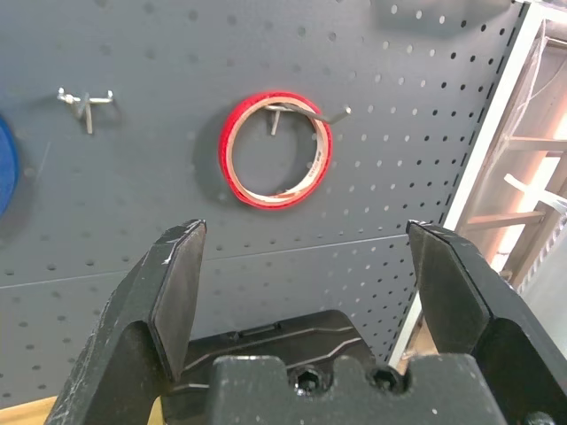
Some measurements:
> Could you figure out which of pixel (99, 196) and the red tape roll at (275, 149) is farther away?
red tape roll at (275, 149)
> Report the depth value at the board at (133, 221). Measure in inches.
10.0
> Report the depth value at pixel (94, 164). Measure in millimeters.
228
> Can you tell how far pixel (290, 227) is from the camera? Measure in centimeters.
31.4
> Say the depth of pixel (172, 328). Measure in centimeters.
8.8
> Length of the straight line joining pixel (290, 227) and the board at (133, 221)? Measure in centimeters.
13.0
